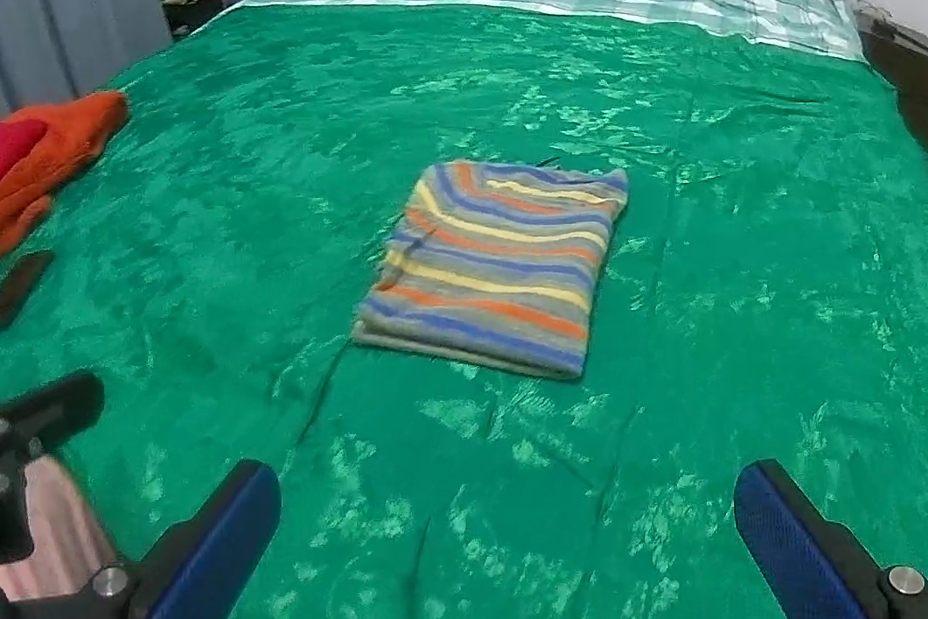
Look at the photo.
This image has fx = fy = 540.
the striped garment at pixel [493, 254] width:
21 centimetres
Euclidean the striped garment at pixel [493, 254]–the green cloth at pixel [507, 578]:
31 centimetres
